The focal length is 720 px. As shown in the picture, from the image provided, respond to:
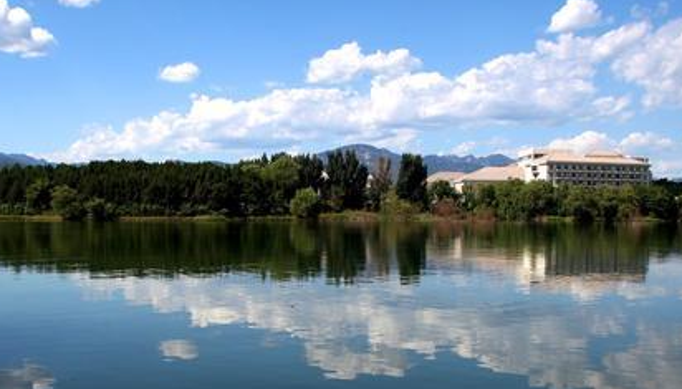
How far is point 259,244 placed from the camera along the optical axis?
74.7 m

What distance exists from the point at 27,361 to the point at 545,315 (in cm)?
1984

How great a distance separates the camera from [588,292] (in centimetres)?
3801

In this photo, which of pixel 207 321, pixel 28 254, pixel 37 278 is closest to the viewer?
pixel 207 321

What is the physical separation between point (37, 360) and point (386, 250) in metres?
49.2

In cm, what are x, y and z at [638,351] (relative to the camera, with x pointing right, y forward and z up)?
(926, 2295, -494)

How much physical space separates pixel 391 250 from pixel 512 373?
157 ft

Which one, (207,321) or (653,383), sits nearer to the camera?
(653,383)

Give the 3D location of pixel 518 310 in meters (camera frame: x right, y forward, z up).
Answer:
(7.48, 30.71, -4.92)

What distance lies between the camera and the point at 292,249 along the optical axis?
6741cm

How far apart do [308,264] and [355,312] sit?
2252cm

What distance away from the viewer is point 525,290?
38.0 metres

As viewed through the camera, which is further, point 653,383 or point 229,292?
point 229,292

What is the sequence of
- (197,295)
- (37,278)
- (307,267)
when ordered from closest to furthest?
(197,295) → (37,278) → (307,267)

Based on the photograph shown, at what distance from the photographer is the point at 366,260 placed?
5573 centimetres

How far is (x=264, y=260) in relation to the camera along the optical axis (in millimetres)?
53565

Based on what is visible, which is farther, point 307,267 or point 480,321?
point 307,267

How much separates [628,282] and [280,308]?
23364 millimetres

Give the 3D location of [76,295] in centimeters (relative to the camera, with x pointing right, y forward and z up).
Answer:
(-1254, 3321, -480)

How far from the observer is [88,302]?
102ft

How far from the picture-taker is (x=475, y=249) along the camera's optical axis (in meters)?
71.0

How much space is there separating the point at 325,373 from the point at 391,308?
1147 centimetres

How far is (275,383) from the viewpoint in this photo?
17928 mm
